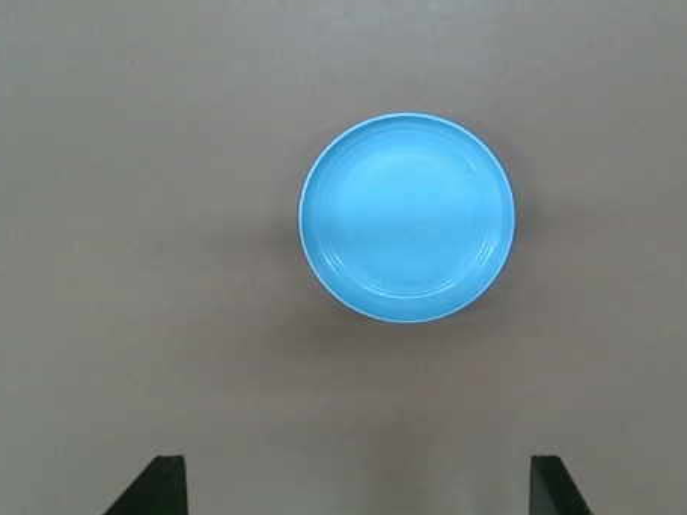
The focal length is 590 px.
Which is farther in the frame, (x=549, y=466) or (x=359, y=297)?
(x=359, y=297)

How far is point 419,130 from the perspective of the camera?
51.9 cm

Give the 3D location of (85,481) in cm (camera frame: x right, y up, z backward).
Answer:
(-28.1, -24.5, -66.7)

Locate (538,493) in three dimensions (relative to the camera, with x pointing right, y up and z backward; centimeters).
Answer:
(4.8, -5.8, -13.9)

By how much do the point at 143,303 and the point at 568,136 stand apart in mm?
442

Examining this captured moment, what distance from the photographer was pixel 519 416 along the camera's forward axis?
23.74 inches

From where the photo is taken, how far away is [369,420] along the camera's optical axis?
2.029ft

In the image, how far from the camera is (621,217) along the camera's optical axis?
1.757ft

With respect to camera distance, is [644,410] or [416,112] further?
[644,410]

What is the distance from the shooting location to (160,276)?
591 millimetres

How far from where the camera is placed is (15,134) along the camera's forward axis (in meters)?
0.56

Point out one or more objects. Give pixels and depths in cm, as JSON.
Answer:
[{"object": "blue plate", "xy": [407, 219], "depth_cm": 54.8}]

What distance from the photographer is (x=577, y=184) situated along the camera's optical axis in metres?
0.53

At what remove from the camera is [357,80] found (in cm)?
52.3

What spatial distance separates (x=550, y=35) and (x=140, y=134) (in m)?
0.38

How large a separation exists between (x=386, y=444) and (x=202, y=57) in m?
0.43

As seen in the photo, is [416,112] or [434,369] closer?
[416,112]

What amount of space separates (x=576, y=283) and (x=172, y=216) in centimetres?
39.7
